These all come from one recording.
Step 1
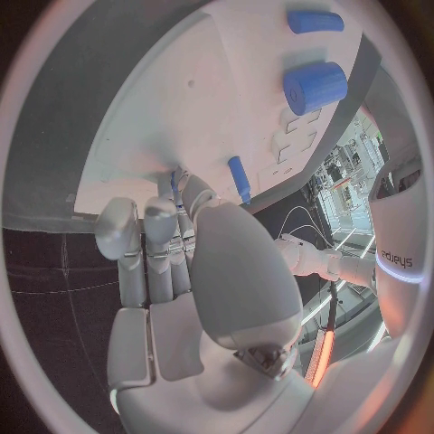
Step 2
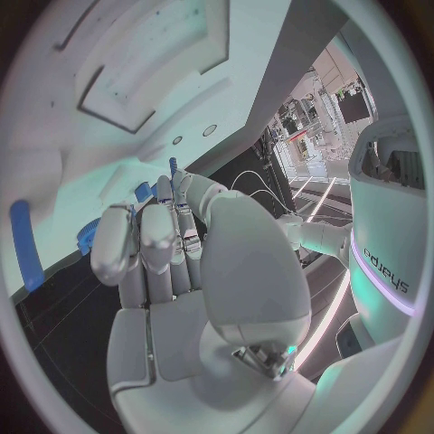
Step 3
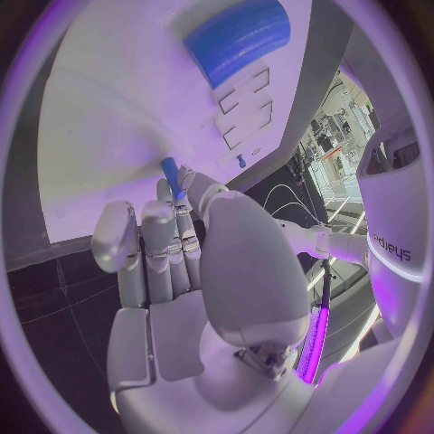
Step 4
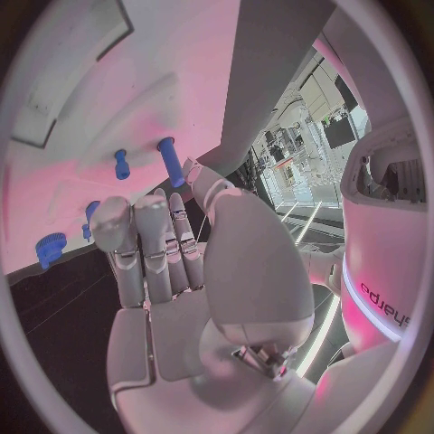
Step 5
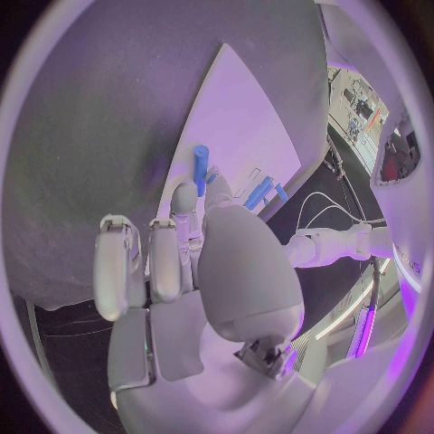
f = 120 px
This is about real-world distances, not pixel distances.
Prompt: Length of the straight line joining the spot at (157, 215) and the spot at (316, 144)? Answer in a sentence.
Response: The spot at (157, 215) and the spot at (316, 144) sit about 45.7 centimeters from each other.

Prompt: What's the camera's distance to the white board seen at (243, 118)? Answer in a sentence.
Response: The camera depth at the white board seen at (243, 118) is 11.0 centimeters.

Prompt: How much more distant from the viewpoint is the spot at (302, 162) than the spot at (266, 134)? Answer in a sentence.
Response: Along the viewing axis, the spot at (302, 162) lies beyond the spot at (266, 134) by 16.9 centimeters.

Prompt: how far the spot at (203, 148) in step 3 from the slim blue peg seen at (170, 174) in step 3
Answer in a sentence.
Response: The slim blue peg seen at (170, 174) in step 3 lies at a distance from the spot at (203, 148) in step 3 of about 6.2 centimeters.

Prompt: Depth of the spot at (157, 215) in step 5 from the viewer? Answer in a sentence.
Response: The spot at (157, 215) in step 5 sits 15.4 centimeters from the camera.

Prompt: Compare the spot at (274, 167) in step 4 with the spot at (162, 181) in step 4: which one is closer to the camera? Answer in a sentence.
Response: Weighing the spot at (274, 167) in step 4 against the spot at (162, 181) in step 4 for camera distance, the nearer is the spot at (162, 181) in step 4.

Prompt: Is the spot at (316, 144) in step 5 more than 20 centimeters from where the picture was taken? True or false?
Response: True.

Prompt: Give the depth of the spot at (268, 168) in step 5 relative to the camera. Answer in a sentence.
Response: Measured from the camera, the spot at (268, 168) in step 5 is 21.3 centimeters away.

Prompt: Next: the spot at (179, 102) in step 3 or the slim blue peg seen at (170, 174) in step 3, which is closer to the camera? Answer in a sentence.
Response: When the spot at (179, 102) in step 3 and the slim blue peg seen at (170, 174) in step 3 are compared by distance to the camera, the closer is the spot at (179, 102) in step 3.

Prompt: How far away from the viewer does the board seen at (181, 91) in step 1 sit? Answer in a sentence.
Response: The range from the camera to the board seen at (181, 91) in step 1 is 6.8 centimeters.

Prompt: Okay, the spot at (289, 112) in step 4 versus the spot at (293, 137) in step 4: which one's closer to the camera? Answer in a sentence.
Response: Of the spot at (289, 112) in step 4 and the spot at (293, 137) in step 4, the shallower in depth is the spot at (289, 112) in step 4.

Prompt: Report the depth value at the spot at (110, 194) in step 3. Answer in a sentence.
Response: In camera coordinates, the spot at (110, 194) in step 3 has a depth of 11.9 centimeters.

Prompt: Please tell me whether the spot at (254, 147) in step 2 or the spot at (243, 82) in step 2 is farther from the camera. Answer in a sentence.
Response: Of the spot at (254, 147) in step 2 and the spot at (243, 82) in step 2, the one farther from the camera is the spot at (254, 147) in step 2.

